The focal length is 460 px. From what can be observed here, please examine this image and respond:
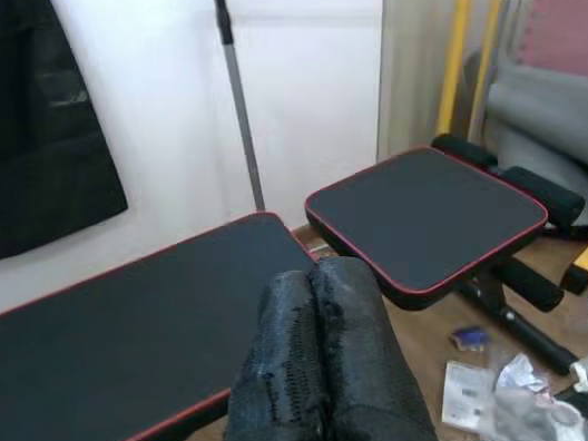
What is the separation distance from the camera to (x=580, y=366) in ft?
3.16

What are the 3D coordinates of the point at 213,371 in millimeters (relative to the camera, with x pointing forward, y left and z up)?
(526, 93, -175)

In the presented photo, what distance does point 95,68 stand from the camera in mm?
824

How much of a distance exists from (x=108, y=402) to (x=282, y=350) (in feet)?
1.69

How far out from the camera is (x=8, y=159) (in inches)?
30.82

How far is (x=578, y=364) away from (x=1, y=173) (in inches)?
47.19

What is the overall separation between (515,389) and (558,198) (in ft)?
1.45

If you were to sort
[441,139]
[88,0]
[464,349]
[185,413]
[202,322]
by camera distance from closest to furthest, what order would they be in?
[185,413] → [202,322] → [88,0] → [441,139] → [464,349]

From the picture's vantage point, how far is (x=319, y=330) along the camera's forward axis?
80 mm

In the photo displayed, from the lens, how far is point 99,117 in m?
0.87

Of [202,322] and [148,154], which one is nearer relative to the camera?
[202,322]

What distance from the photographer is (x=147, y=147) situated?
3.145 ft

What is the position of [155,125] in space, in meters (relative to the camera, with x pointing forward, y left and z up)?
(0.940, 0.291, 0.200)

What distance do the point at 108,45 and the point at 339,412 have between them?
89.7 centimetres

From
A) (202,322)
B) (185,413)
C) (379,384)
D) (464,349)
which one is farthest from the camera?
(464,349)

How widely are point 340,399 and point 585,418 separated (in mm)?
1069

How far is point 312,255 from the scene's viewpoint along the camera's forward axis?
2.185ft

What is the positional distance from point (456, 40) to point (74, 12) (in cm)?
96.6

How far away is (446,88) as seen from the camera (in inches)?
51.88

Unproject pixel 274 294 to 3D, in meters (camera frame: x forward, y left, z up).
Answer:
(0.087, 0.004, -0.014)

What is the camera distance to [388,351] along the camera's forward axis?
7.1 cm

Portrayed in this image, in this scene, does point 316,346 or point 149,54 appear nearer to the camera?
point 316,346

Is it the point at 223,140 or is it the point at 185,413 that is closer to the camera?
the point at 185,413
